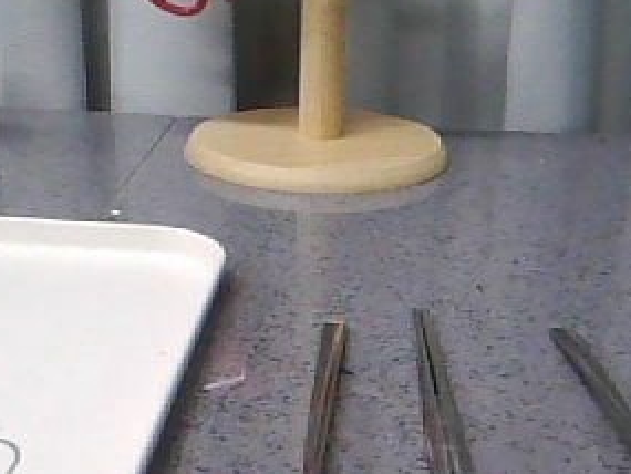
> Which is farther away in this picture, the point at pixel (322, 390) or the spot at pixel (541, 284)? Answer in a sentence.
Between the point at pixel (322, 390) and the spot at pixel (541, 284), the more distant from the lens is the spot at pixel (541, 284).
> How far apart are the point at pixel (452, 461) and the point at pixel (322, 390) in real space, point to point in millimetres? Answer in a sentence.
In the real scene, the point at pixel (452, 461) and the point at pixel (322, 390) are separated by 57 mm, point to point.
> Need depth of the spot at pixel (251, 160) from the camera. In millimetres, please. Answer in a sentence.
Seen from the camera, the spot at pixel (251, 160) lies at a depth of 574 mm.
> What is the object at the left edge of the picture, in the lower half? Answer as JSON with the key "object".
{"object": "white tray"}
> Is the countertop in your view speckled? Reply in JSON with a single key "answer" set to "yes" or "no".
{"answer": "yes"}
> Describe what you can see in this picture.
A speckled grey countertop holds a white tray on the left, a wooden stand with a round base and upright post at the back, and three slender dark metallic objects at the lower right, with grey-blue hanging material in the background.
